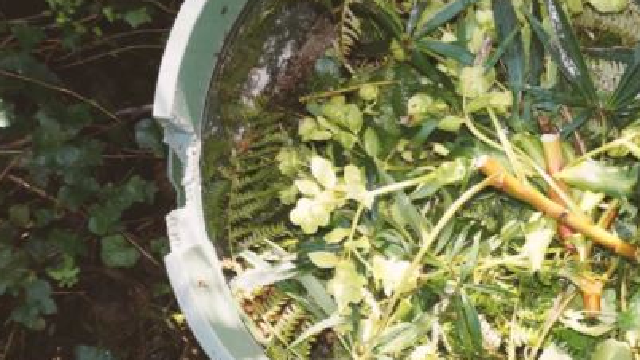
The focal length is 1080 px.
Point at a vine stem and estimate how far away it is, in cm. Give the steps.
Position in the image: (430, 244)
Opposite edges: (378, 335), (491, 176)
Span in pixels = sqrt((491 - 378)**2 + (335 - 176)**2) = 195 px
Real span ~ 14.3 cm
Depth = focal length * real span / span in pixels = 1080 * 14.3 / 195 = 79.2 cm
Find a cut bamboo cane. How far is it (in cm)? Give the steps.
Position in the image: (553, 207)
Opposite edges: (476, 163), (636, 255)
Span in pixels = sqrt((636 - 476)**2 + (255 - 163)**2) = 185 px
Real span ~ 13.6 cm
Depth = focal length * real span / span in pixels = 1080 * 13.6 / 185 = 79.4 cm
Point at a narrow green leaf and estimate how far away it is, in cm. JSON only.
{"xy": [567, 48], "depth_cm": 80.6}
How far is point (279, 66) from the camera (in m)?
0.881
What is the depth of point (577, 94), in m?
0.822
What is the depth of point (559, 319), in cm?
81.7
